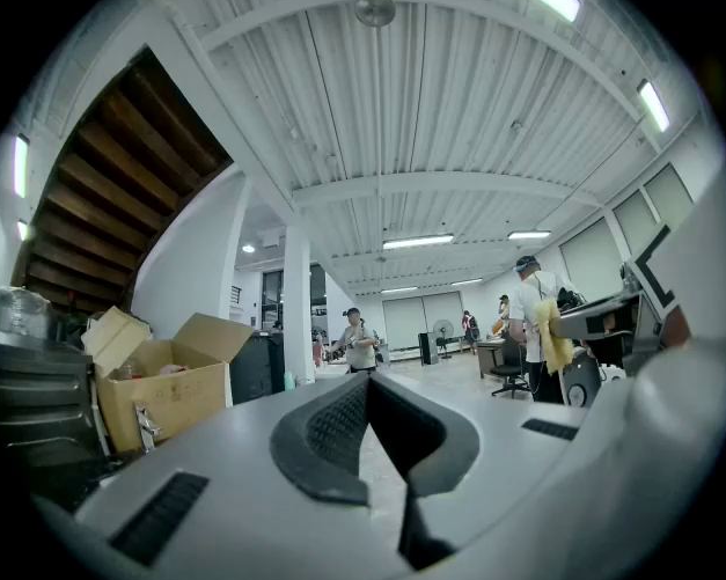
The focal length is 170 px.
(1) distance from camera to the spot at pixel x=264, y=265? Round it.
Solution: 144 in
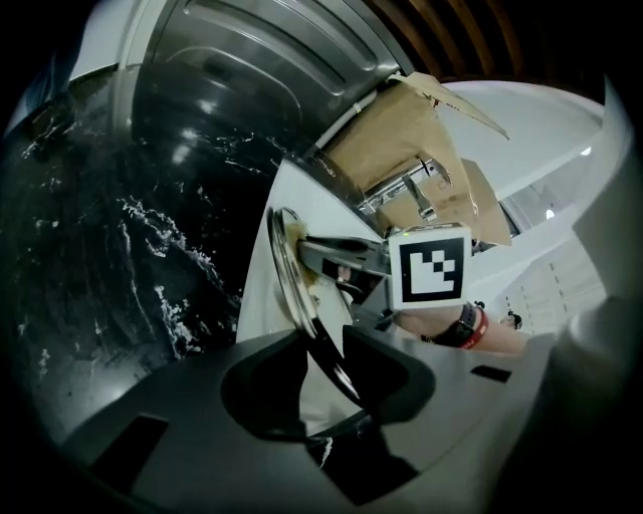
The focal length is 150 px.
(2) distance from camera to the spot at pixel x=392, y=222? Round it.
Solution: 18 in
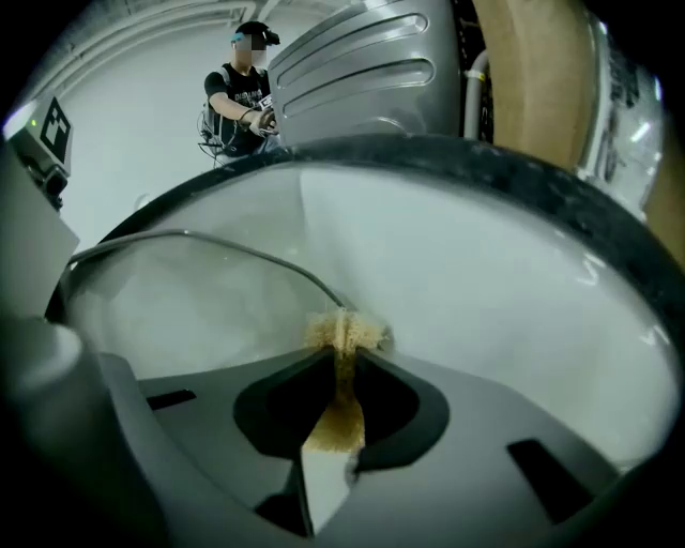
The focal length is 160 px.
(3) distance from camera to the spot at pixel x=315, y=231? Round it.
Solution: 6 in
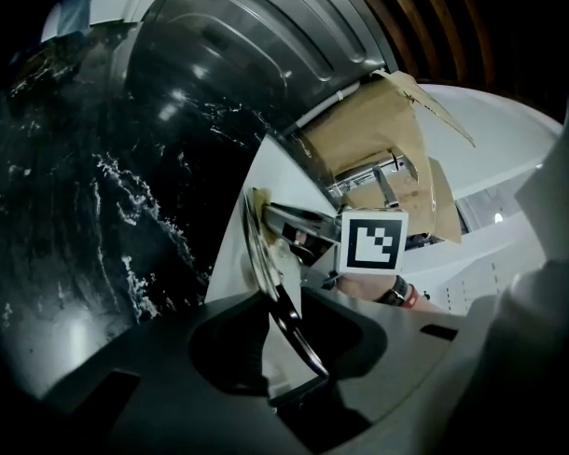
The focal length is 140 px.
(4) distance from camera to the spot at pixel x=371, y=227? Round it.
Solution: 5 in
